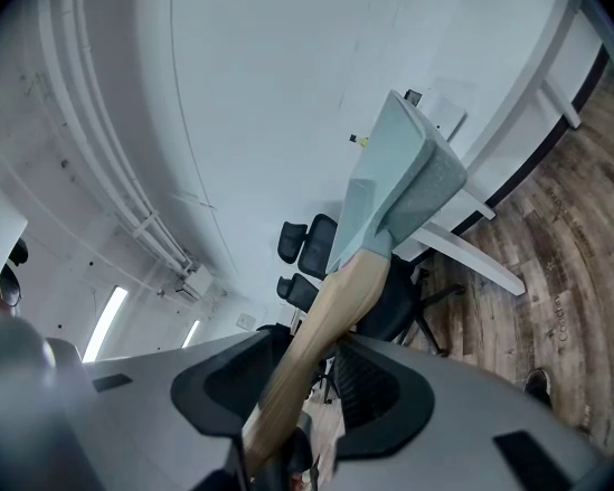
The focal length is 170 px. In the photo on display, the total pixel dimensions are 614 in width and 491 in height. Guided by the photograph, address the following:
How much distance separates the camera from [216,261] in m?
3.364

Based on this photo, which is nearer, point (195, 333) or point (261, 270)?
point (261, 270)

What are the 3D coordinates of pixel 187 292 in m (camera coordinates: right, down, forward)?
(-2.827, 1.103, 3.364)

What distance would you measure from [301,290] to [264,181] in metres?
1.248

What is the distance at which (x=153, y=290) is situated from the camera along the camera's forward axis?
2277mm

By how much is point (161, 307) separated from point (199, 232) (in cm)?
280.6

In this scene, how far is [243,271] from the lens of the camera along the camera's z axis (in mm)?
3223

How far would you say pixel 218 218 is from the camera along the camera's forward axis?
6.358 feet

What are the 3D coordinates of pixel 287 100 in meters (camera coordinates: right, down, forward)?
(-0.095, -0.770, 0.724)

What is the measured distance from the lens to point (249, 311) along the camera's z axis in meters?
5.557

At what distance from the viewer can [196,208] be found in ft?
6.272

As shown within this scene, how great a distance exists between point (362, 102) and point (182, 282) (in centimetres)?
429.7

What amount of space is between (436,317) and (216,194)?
7.172 ft

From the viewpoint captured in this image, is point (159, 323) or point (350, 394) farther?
point (159, 323)

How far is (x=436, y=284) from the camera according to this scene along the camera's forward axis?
1.043 meters

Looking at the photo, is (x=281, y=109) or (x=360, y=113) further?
(x=281, y=109)

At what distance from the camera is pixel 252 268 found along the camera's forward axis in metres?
2.937

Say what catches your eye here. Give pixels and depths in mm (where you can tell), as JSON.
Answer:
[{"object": "pan", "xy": [402, 179]}, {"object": "handle", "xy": [318, 324], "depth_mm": 97}]
